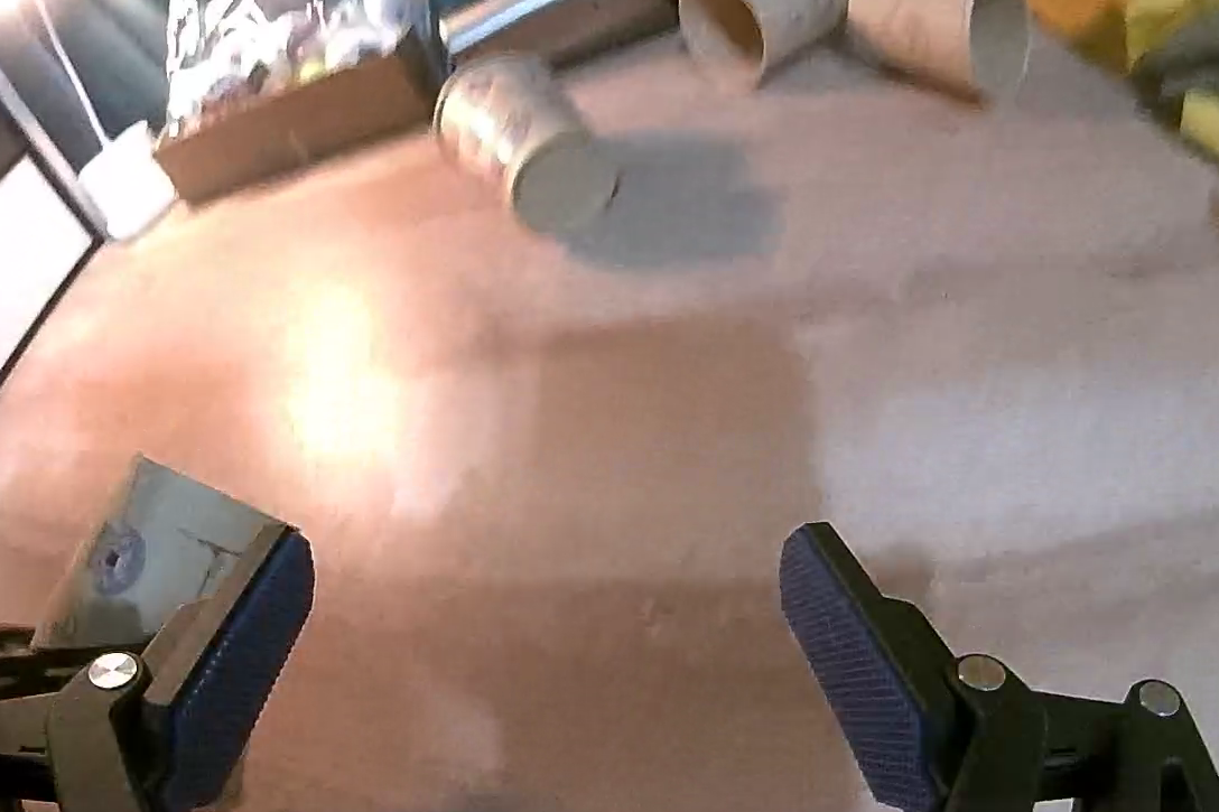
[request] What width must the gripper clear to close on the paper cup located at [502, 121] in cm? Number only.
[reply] 5.3
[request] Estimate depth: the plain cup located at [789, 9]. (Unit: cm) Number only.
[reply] 32.3
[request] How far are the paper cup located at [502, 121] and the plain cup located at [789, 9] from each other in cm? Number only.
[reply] 16.9
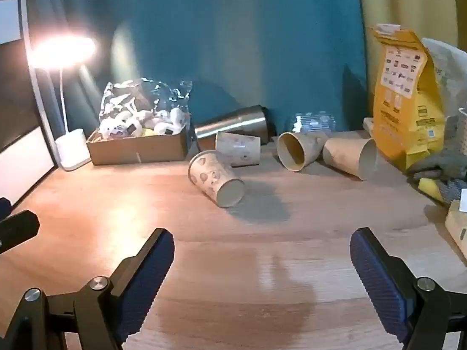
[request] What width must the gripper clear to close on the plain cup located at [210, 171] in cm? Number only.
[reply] 5.8
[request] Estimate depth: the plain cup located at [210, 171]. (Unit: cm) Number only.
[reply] 39.2
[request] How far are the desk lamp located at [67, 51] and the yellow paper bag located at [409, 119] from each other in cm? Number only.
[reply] 71.7
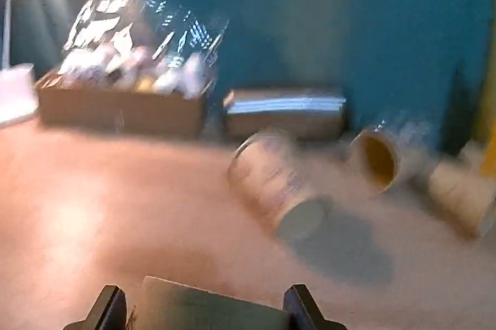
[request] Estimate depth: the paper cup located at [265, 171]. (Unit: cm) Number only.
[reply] 28.3
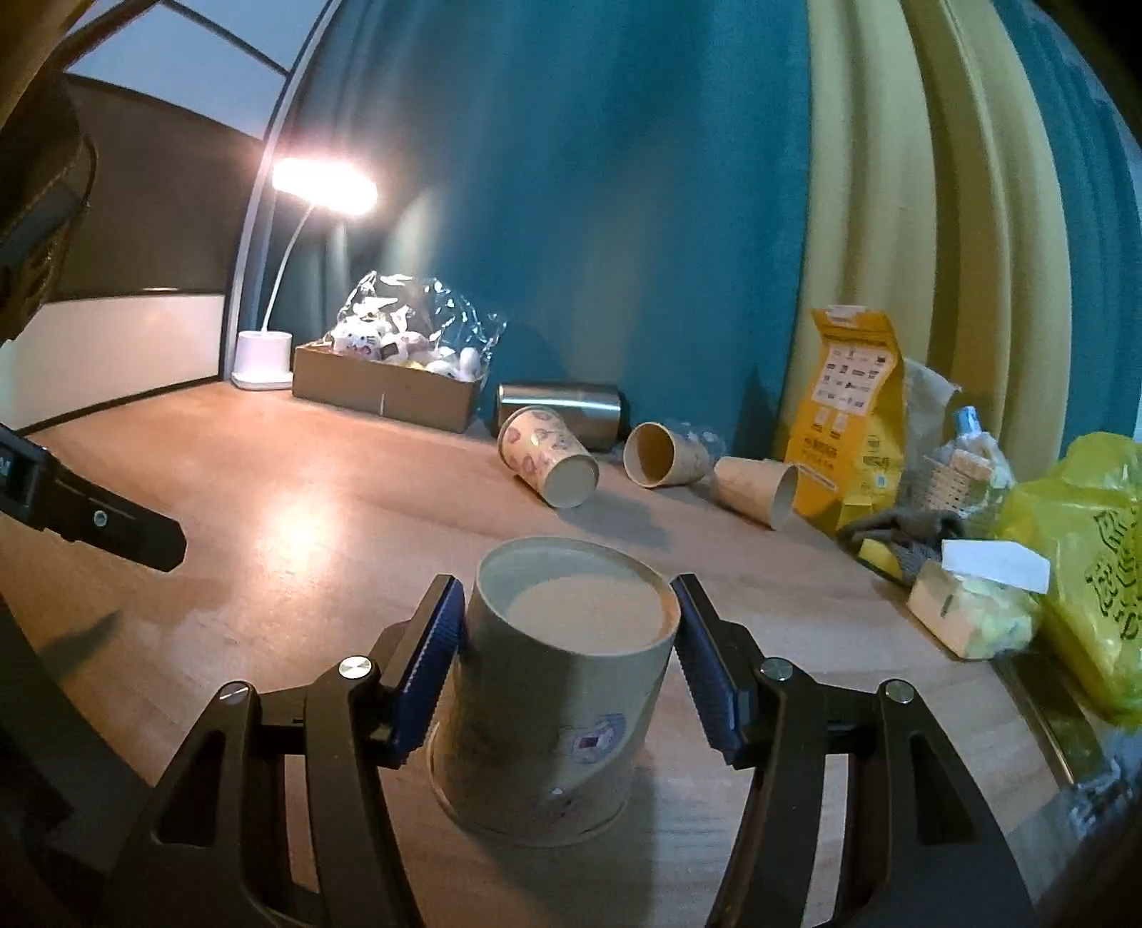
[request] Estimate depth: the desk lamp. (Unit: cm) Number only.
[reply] 43.1
